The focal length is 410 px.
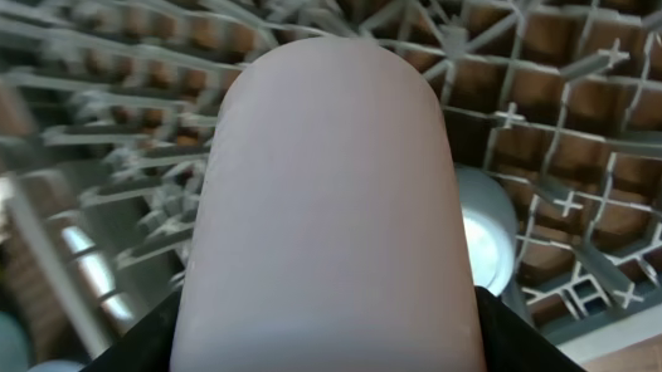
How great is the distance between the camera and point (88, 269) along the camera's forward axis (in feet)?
1.062

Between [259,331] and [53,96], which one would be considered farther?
[53,96]

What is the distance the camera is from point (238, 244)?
0.251ft

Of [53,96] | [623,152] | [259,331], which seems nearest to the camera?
[259,331]

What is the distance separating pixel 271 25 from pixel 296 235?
0.279 metres

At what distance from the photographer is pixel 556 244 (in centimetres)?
28.2

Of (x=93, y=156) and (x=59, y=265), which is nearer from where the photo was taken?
(x=59, y=265)

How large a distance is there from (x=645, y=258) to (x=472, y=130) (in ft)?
0.461

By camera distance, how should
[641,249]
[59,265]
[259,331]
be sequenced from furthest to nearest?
[59,265] → [641,249] → [259,331]

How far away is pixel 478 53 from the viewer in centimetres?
27.9

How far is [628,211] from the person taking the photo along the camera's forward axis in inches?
10.64

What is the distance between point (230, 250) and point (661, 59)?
11.84 inches

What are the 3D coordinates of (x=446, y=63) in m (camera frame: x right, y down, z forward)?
(0.080, -0.085, 0.280)

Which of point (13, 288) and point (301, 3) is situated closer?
point (301, 3)

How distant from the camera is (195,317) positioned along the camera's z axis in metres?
0.074

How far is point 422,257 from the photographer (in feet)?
0.250

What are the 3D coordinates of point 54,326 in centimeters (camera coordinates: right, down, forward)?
(-29.8, 15.1, 44.4)

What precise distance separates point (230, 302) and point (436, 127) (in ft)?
0.214

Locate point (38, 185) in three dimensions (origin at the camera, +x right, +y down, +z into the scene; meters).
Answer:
(-0.232, -0.001, 0.323)

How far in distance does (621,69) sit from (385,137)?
0.251 m

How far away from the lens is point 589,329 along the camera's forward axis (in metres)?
0.267

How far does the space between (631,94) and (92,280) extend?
0.407m

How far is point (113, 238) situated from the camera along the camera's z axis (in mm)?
351
